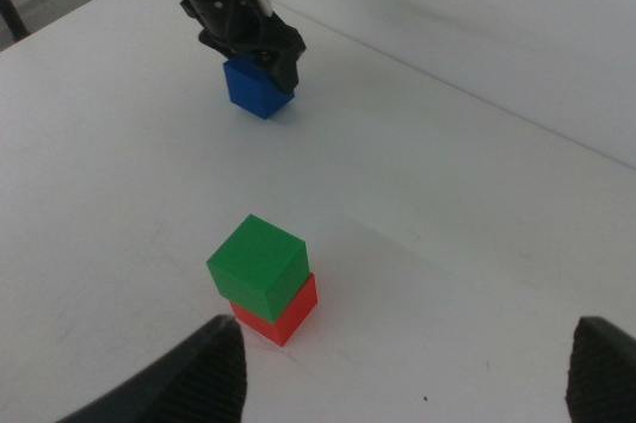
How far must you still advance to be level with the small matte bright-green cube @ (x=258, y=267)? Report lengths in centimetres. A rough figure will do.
25
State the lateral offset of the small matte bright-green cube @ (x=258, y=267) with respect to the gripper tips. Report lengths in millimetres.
left: 94
